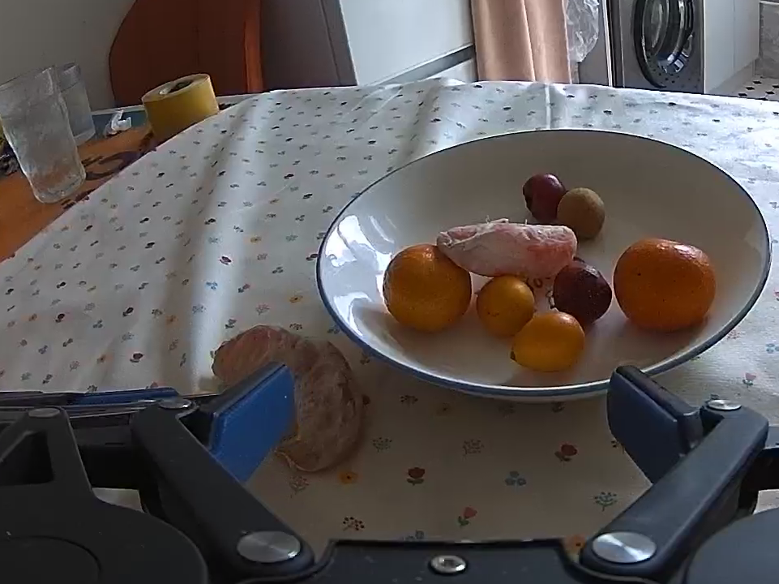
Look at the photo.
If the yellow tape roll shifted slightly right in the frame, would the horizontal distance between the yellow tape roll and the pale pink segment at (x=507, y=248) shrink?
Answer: yes
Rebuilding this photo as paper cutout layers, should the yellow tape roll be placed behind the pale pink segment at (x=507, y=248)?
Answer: yes
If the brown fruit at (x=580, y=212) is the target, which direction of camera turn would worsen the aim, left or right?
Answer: left
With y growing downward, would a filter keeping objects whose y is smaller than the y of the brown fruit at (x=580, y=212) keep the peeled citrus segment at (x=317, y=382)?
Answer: no
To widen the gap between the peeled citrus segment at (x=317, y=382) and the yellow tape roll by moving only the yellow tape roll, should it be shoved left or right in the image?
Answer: left
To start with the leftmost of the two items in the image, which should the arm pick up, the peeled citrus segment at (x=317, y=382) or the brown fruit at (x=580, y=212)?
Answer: the peeled citrus segment
